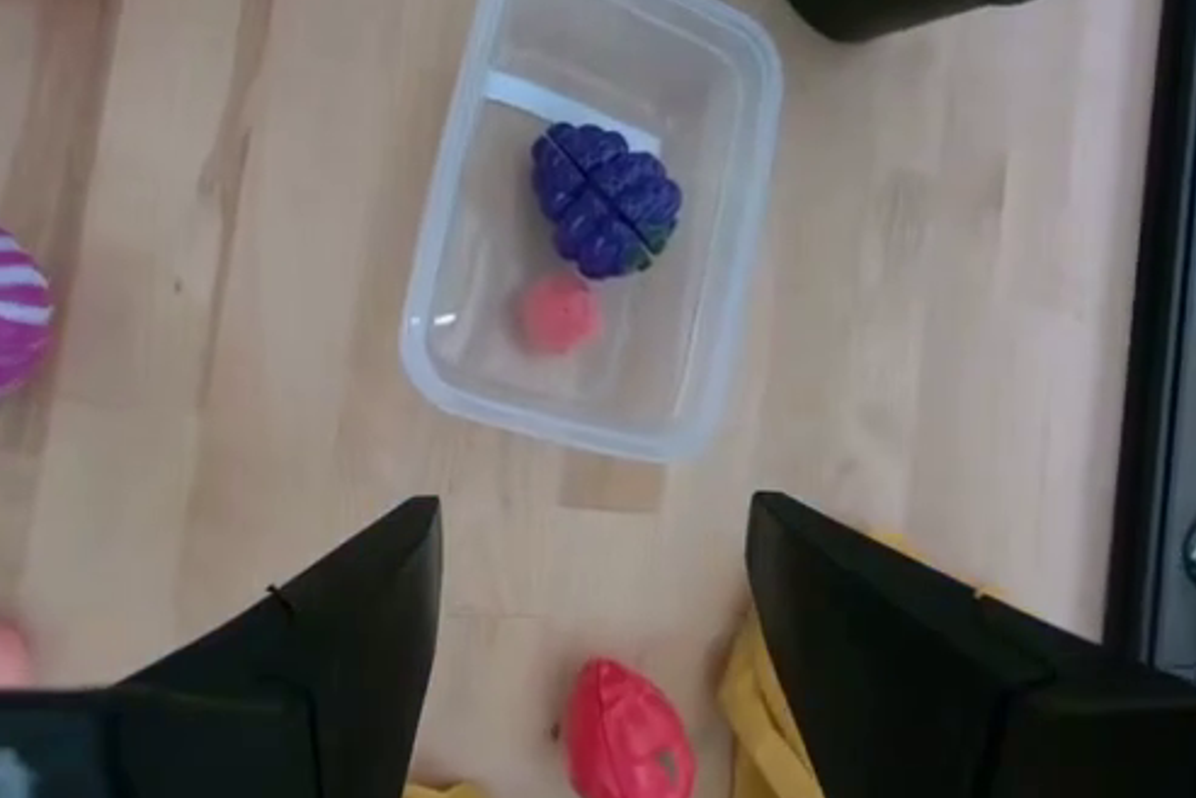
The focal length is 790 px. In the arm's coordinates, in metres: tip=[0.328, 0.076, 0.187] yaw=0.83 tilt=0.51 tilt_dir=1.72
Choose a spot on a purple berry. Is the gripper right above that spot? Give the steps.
Purple berry: pixel (605, 197)
Going straight down, the gripper lands at: (369, 456)
Error right in the image ≈ 0.079 m
Error up in the image ≈ 0.095 m
Image right, in the arm's axes = (cos(yaw), sin(yaw)) = (cos(0.83), sin(0.83)) = (0.675, 0.738)
Image up, in the arm's axes = (-sin(yaw), cos(yaw)) = (-0.738, 0.675)
Move = error right * image right + error up * image up = 0.079 * (0.675, 0.738) + 0.095 * (-0.738, 0.675) = (-0.017, 0.122) m
Target = tip + move = (0.328, 0.076) + (-0.017, 0.122) = (0.311, 0.198) m
Distance to move = sqrt((-0.017)^2 + 0.122^2) = 0.123 m
Lined up (within 0.02 m)? 0.123 >= 0.02, so no
